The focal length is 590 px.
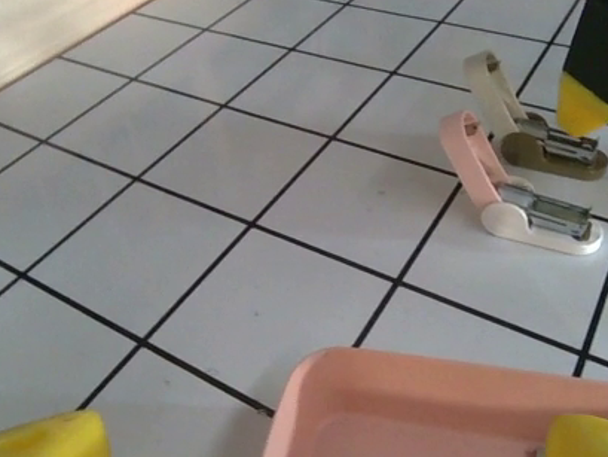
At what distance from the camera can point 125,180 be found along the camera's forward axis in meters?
0.41

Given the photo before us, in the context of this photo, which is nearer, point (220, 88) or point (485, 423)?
point (485, 423)

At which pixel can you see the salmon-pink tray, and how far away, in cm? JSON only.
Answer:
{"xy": [440, 389], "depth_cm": 24.7}

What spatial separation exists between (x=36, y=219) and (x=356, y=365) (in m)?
0.25

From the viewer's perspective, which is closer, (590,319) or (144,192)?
(590,319)

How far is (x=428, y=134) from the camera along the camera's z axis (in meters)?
0.42

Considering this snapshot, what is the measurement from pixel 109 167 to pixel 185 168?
57 millimetres

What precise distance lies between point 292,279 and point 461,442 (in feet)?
0.42

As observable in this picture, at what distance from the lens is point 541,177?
377 millimetres

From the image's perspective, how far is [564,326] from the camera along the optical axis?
0.29 metres

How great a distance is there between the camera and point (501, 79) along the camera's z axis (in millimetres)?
366

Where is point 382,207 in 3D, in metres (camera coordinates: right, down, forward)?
(0.050, -0.013, 0.369)

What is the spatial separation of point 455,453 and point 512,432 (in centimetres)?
2.6

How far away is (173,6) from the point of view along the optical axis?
2.015 ft

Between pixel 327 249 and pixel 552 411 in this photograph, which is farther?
pixel 327 249

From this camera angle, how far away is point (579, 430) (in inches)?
3.25

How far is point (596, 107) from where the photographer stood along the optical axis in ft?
0.92

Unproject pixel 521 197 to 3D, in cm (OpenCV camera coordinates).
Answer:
(12.4, -1.8, 33.3)
